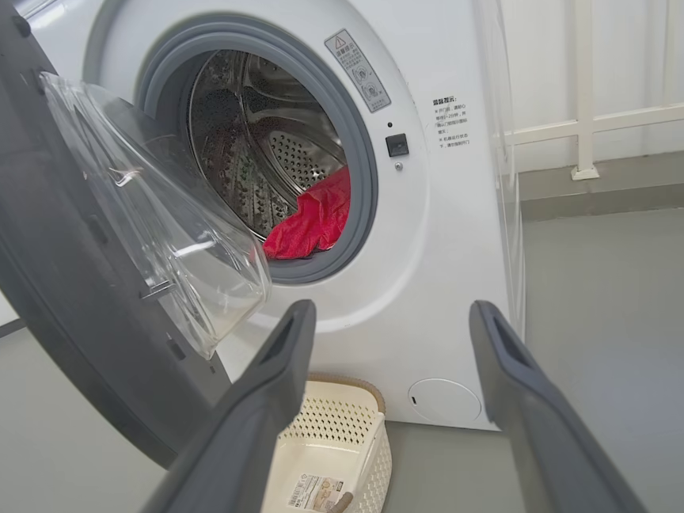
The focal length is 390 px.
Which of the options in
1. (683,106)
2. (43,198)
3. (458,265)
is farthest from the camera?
(683,106)

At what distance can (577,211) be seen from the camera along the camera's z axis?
950mm

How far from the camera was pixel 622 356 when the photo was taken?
1.915ft

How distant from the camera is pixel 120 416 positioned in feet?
0.651

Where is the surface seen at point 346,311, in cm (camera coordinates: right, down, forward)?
(0.7, 7.6, 54.0)

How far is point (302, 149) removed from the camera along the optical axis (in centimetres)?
76.0

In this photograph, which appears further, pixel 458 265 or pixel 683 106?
pixel 683 106

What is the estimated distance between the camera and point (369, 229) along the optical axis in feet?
1.510

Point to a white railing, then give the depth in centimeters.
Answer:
(586, 123), 91.6 centimeters

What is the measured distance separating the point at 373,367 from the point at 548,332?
0.354 m

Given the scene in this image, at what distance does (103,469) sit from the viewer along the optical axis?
2.477ft

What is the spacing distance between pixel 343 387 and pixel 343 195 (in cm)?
28.5

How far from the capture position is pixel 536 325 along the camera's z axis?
0.702 metres

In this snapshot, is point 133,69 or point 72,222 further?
point 133,69

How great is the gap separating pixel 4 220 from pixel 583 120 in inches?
43.97

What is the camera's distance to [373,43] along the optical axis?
343mm

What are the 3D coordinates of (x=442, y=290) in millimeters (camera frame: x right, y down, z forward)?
(117, 39, 438)

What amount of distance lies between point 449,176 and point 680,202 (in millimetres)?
879
